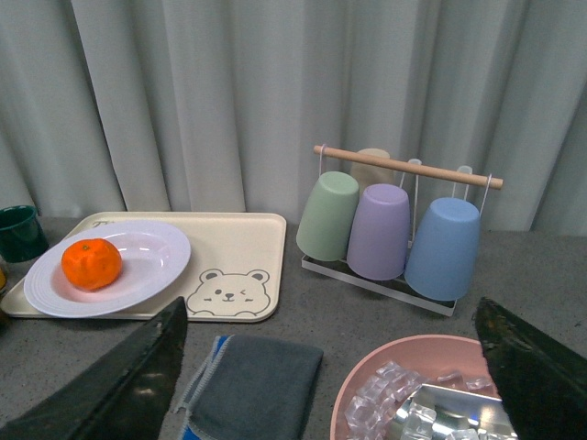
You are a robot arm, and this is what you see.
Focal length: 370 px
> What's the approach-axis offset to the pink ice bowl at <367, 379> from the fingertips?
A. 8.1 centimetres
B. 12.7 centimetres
B. 12.7 centimetres
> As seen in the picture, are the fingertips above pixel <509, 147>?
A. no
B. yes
A. no
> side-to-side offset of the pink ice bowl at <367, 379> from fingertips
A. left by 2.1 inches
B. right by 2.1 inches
B. right by 2.1 inches
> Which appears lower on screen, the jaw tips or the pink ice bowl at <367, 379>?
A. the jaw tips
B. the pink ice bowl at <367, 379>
B. the pink ice bowl at <367, 379>
